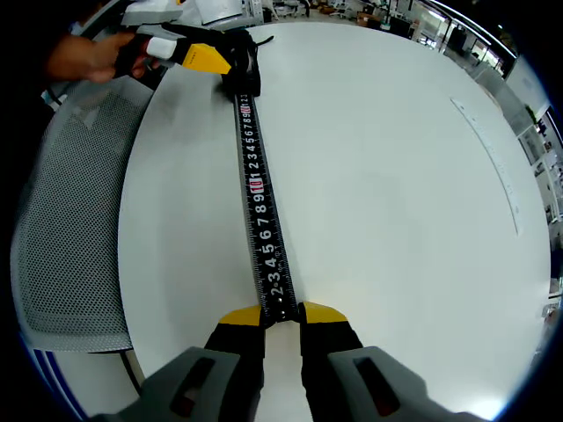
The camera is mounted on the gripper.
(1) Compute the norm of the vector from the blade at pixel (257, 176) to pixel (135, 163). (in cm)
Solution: about 18.3 centimetres
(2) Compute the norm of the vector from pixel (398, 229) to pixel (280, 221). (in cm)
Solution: about 10.3 centimetres
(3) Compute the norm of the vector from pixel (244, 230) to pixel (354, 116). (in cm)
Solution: about 17.0 centimetres
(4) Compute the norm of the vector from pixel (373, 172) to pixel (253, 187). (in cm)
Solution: about 10.9 centimetres
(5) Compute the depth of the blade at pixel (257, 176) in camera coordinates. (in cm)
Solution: about 14.4 centimetres
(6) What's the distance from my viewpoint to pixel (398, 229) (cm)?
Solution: about 13.9 centimetres
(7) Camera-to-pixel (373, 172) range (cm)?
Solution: about 15.6 centimetres
